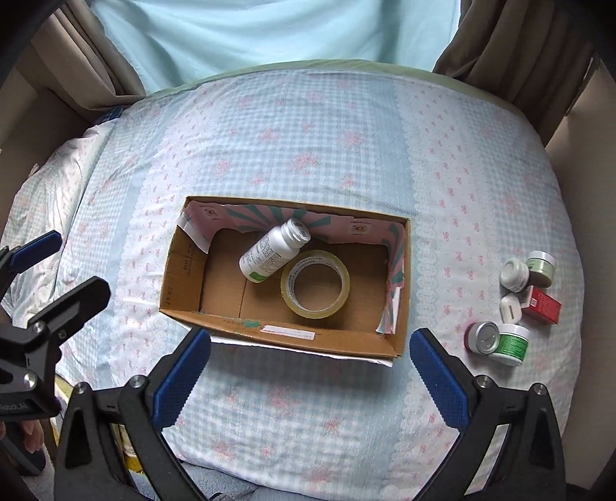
Q: open gripper how much for the white pill bottle at pixel (272, 251), in centimetres? Just the number.
A: 4.7
Q: How far are the open cardboard box at pixel (180, 286) and the white case at pixel (509, 306) from each other, in centimetres? Just the number.
A: 54.0
